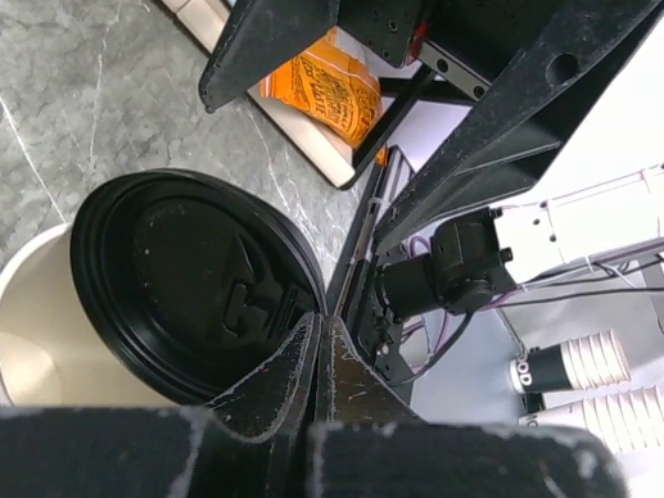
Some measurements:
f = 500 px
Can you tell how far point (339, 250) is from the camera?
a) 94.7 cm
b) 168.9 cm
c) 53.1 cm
c

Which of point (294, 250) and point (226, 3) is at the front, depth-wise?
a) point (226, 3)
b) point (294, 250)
b

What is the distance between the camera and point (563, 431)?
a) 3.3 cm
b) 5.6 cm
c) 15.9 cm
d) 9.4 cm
a

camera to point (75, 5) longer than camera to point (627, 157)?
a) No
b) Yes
a

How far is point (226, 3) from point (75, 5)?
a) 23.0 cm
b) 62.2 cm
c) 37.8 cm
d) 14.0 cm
d

